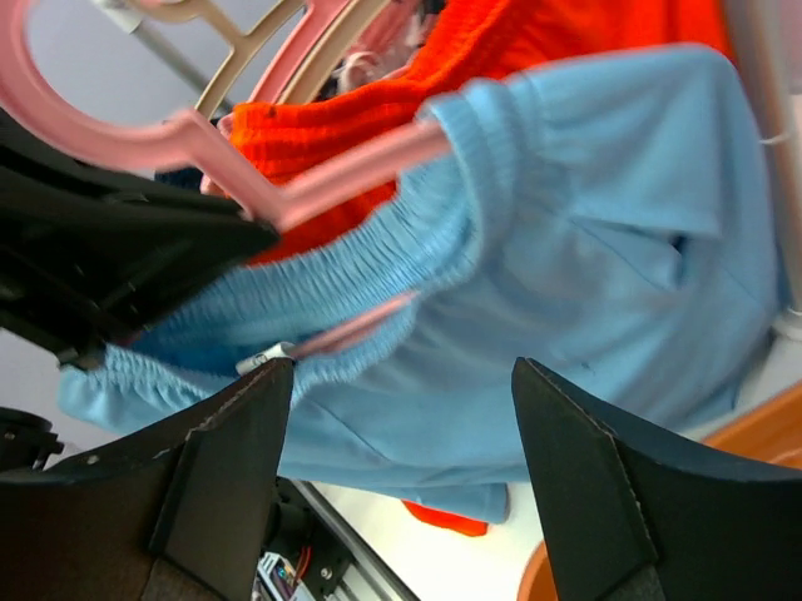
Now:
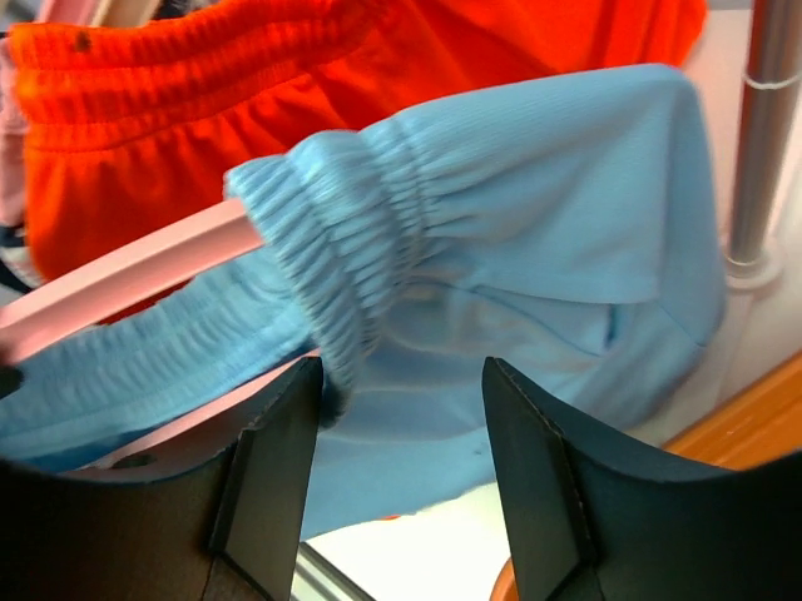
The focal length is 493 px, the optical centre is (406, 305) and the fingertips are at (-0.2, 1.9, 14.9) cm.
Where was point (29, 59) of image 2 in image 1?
[241, 123]
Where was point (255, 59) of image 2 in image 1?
[372, 124]
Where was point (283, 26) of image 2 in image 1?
[393, 105]
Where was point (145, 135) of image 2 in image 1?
[298, 170]
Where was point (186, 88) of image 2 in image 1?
[326, 142]
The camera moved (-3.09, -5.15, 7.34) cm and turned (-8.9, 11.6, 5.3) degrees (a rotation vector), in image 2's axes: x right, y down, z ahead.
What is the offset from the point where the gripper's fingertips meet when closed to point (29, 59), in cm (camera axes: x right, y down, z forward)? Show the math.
In image 1: (241, 123)
Lens distortion: small
With the camera's turn undone = (241, 123) rotated by (8.9, -11.6, -5.3) degrees = (78, 29)
Shift in x = 78 - 29 = 49 px
Pixels from centre = 78 - 406 = -328 px
Depth = (focal length * move right - pixels from centre * move ahead) / shift = (493 * (-3.09) - (-328) * 7.34) / 49 = (-1523.37 - (-2407.52)) / 49 = 884.15 / 49 = 18.0 cm
Right of the camera: about -13.9 cm
Down from the camera: about -9.1 cm
From the fingertips = (right, down, depth) - fingertips = (-13.9, -9.1, 18.0) - (-0.2, 1.9, 14.9) = (-13.7, -11.0, 3.1) cm
Between the fingers? no
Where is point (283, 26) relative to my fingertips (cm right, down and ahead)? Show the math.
In image 1: (393, 105)
Lens distortion: small
With the camera's turn undone = (393, 105) rotated by (8.9, -11.6, -5.3) degrees = (261, 8)
Shift in x = 261 - 283 = -22 px
Pixels from centre = 261 - 406 = -145 px
Depth = (focal length * move right - pixels from centre * move ahead) / shift = (493 * (-3.09) - (-145) * 7.34) / (-22) = (-1523.37 - (-1064.3)) / (-22) = -459.07 / (-22) = 20.9 cm
Right of the camera: about -5.3 cm
Down from the camera: about -12.0 cm
From the fingertips = (right, down, depth) - fingertips = (-5.3, -12.0, 20.9) - (-0.2, 1.9, 14.9) = (-5.1, -13.9, 6.0) cm
Between the fingers? no
